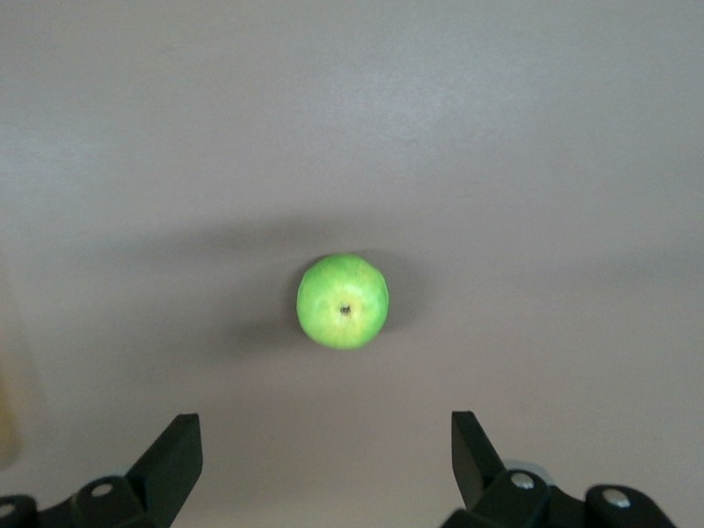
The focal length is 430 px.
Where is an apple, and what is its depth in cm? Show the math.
Location: (343, 292)
Edges: (343, 254), (343, 348)
Apparent size = 348 − 254 = 94 px
Real size ≈ 7.8 cm
Distance from the camera = focal length × real size ÷ apparent size = 430 × 7.8 ÷ 94 = 35.7 cm
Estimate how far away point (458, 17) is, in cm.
33.1
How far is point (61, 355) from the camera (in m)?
0.41
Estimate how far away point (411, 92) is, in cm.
34.6
